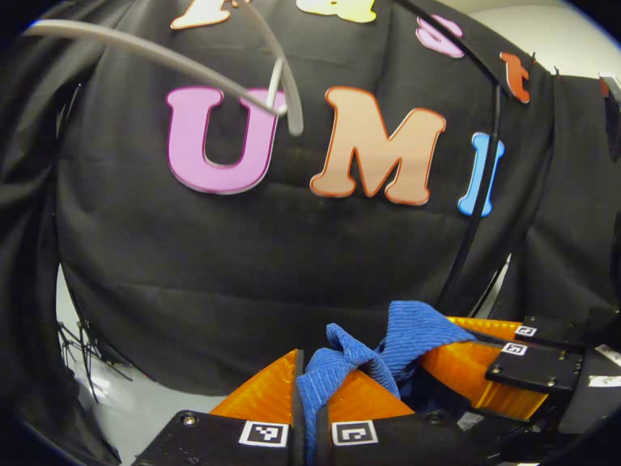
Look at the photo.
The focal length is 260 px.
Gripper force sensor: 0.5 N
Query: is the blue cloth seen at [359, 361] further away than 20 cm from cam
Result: no
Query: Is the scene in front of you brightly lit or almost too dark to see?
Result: Brightly lit
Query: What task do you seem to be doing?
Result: Handling a blue cloth with two grippers
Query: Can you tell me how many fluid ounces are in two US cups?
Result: There are 16 US fluid ounces in two US cups.
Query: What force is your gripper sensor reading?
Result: My gripper force sensor is reading 0.5 N.
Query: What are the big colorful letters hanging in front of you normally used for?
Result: They are normally used to spell out words as decoration or a sign.
